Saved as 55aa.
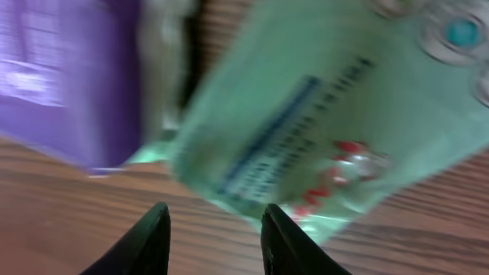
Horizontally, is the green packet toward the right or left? right
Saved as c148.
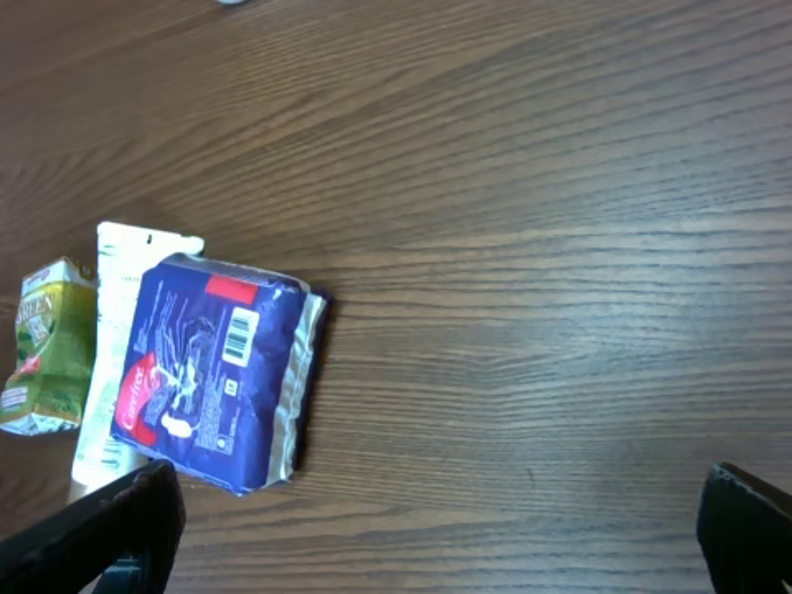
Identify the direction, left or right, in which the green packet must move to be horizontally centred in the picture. right
